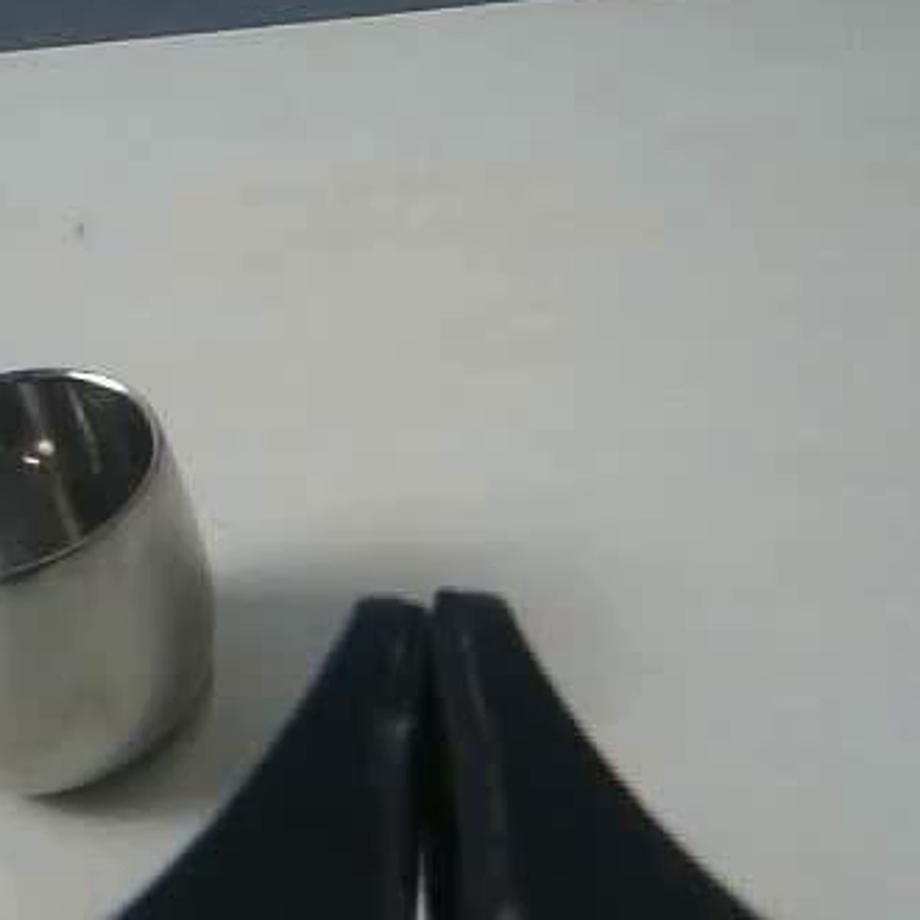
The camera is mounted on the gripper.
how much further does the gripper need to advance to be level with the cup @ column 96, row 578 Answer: 0.139 m
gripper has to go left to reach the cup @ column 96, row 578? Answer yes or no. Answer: yes
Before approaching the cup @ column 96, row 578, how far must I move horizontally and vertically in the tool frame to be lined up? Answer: 0.066 m to the left / 0.071 m down
